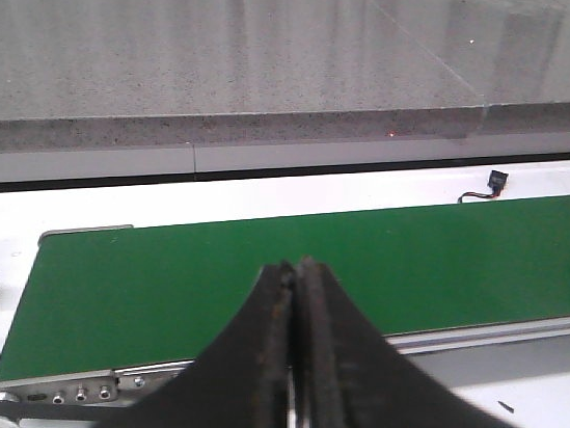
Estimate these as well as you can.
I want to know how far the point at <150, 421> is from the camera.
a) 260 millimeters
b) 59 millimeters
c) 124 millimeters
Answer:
b
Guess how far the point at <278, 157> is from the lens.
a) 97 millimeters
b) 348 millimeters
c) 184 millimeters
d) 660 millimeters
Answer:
d
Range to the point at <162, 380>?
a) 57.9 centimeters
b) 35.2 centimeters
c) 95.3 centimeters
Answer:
b
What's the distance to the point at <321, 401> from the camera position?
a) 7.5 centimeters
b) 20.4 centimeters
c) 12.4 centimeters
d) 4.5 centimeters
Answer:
a
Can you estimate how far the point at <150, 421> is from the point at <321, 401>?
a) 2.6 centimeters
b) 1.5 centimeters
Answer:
a
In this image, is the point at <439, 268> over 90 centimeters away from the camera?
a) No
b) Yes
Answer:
a
